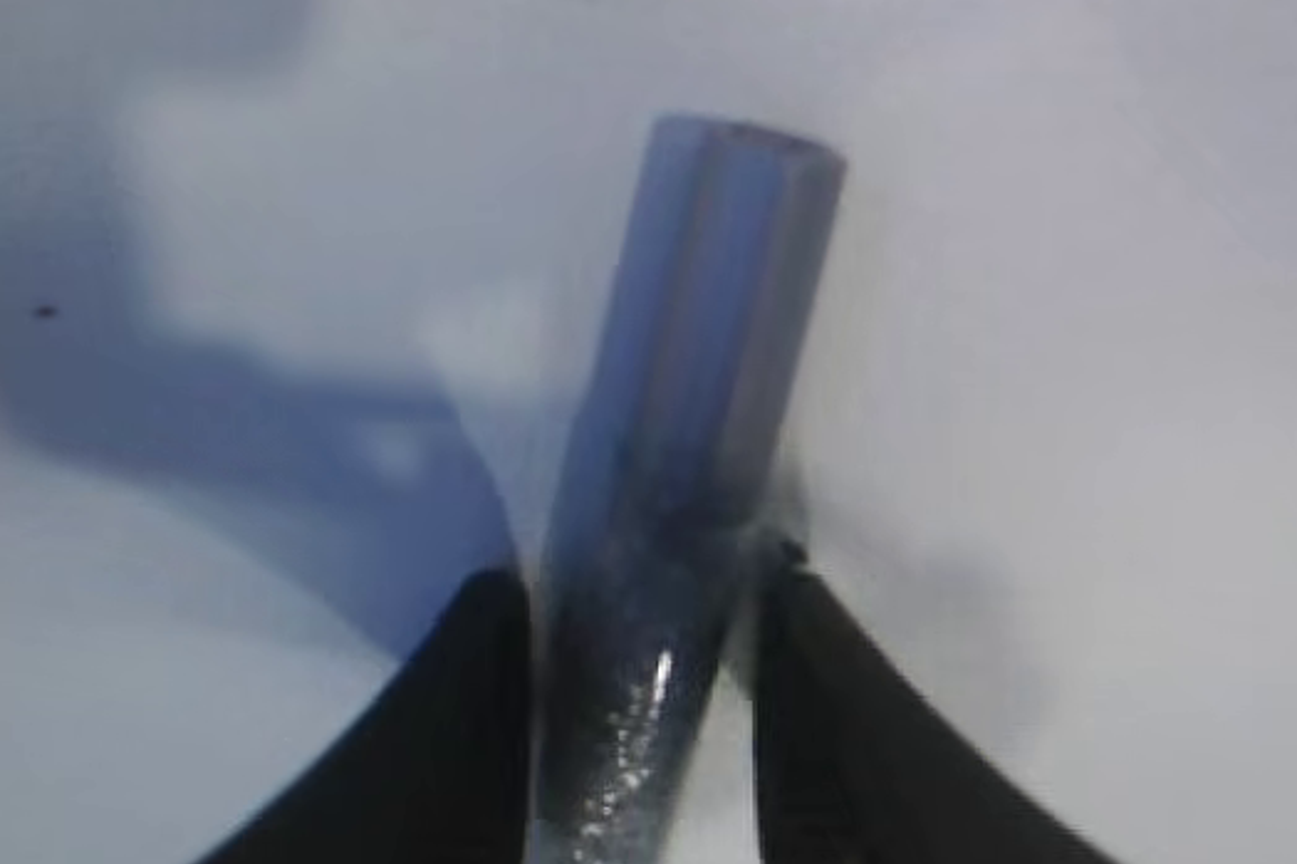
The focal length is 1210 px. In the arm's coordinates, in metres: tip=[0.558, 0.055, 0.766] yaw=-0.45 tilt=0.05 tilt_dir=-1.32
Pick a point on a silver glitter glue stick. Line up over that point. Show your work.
Silver glitter glue stick: pixel (681, 508)
Spot straight below the gripper: (642, 662)
Error right in the image: about 0.002 m
Error up in the image: about 0.023 m
Image right, in the arm's axes = (cos(yaw), sin(yaw)) = (cos(-0.45), sin(-0.45)) = (0.900, -0.435)
Image up, in the arm's axes = (-sin(yaw), cos(yaw)) = (0.435, 0.900)
Move = error right * image right + error up * image up = 0.002 * (0.900, -0.435) + 0.023 * (0.435, 0.900) = (0.012, 0.020) m
Target = tip + move = (0.558, 0.055) + (0.012, 0.020) = (0.570, 0.075) m
Distance to move = sqrt(0.012^2 + 0.020^2) = 0.023 m
Already lined up (within 0.02 m)? 0.023 >= 0.02, so no
